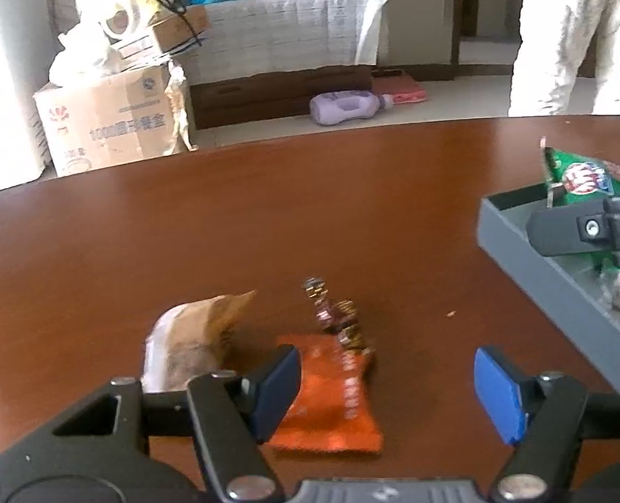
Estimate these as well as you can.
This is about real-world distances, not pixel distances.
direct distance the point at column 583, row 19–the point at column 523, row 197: 0.94 metres
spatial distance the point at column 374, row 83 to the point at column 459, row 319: 1.87 metres
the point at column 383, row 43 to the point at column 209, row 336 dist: 2.17 metres
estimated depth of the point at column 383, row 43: 2.08 metres
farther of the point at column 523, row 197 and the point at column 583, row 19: The point at column 583, row 19
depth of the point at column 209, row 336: 0.24 metres
